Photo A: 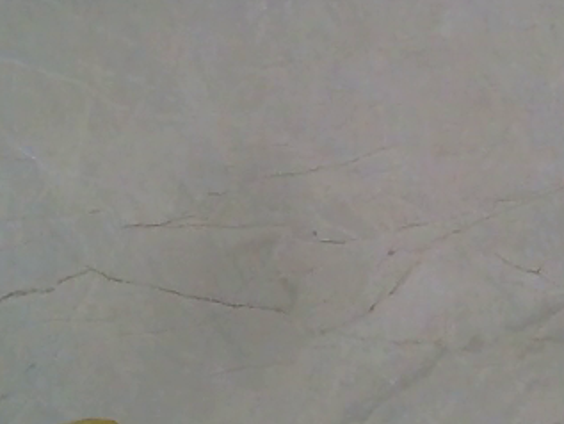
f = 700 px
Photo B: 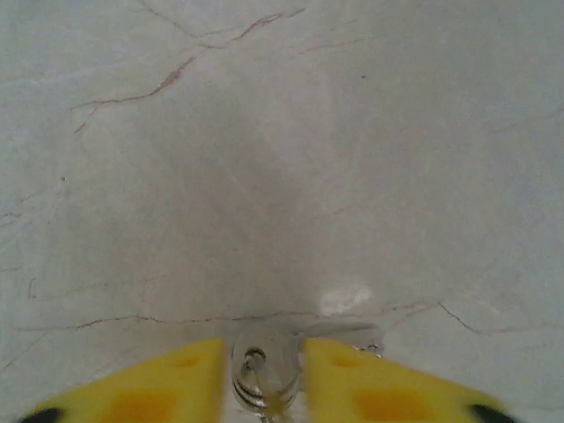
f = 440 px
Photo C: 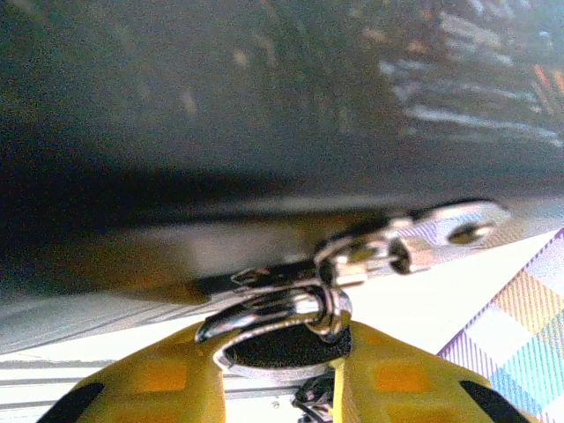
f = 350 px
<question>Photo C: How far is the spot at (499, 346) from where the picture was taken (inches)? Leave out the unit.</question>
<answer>27.0</answer>
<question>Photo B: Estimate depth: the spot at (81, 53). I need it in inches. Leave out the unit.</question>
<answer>3.6</answer>
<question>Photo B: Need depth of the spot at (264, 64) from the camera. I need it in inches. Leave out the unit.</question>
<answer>3.9</answer>
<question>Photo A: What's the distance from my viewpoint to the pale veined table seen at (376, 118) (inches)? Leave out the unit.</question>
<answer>8.6</answer>
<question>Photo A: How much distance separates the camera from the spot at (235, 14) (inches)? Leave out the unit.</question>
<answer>8.5</answer>
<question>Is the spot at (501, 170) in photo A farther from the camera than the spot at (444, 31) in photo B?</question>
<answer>Yes.</answer>
